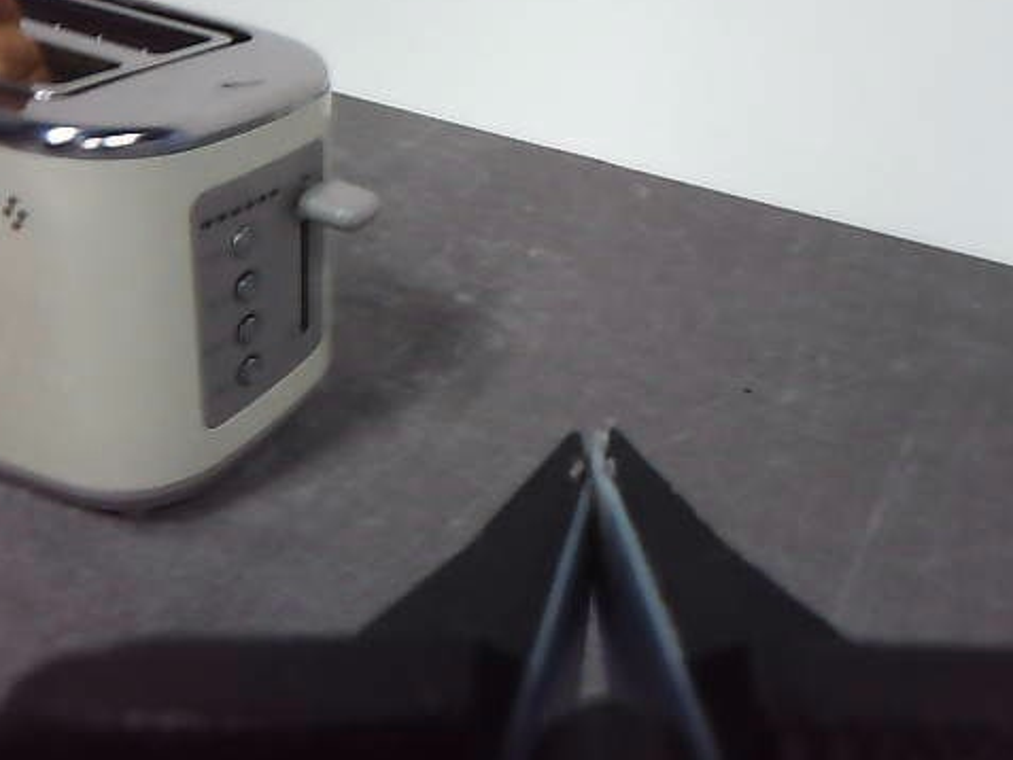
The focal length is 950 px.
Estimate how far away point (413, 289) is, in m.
0.61
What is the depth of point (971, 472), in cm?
52.4
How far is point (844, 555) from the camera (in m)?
0.46
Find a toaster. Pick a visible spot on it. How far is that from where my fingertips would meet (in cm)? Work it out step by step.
Where the fingertips would meet: at (602, 500), depth ≈ 12.3 cm
Toaster: at (117, 315), depth ≈ 35.4 cm
Forward = object depth − fingertip depth = 35.4 − 12.3 = 23.1 cm
Right of the fingertips ≈ -17.6 cm
Down from the fingertips ≈ -1.3 cm
Straight-line distance = √(forward² + right² + down²) = √(23.1² + (-17.6)² + (-1.3)²) = 29.1 cm
